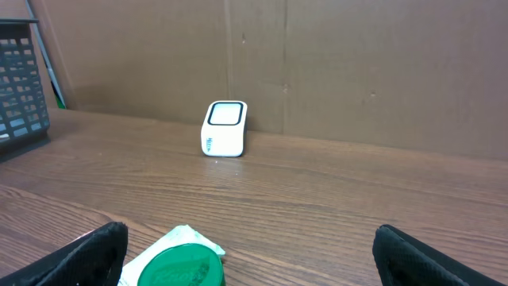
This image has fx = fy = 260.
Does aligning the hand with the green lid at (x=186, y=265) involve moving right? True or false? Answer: false
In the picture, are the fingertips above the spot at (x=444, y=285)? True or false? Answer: true
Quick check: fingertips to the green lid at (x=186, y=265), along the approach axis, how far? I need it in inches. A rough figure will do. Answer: 3 inches
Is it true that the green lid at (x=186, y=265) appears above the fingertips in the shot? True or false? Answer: false
